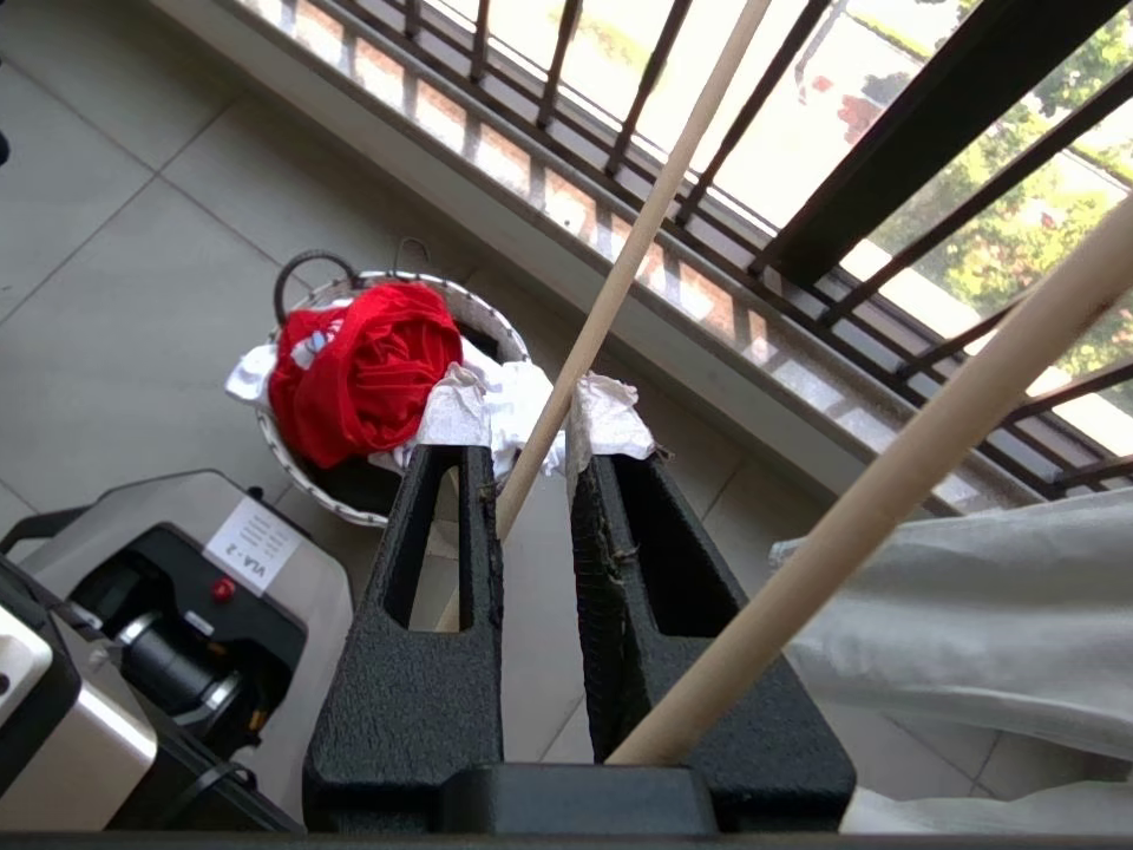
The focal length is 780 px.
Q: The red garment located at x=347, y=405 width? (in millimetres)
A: 179 millimetres
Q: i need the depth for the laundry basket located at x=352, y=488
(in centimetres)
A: 100.7 centimetres
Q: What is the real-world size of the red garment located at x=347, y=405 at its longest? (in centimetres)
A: 25.4 centimetres
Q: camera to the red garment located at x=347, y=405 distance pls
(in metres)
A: 0.920 metres
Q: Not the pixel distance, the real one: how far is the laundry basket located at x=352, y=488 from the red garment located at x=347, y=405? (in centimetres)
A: 13.6 centimetres
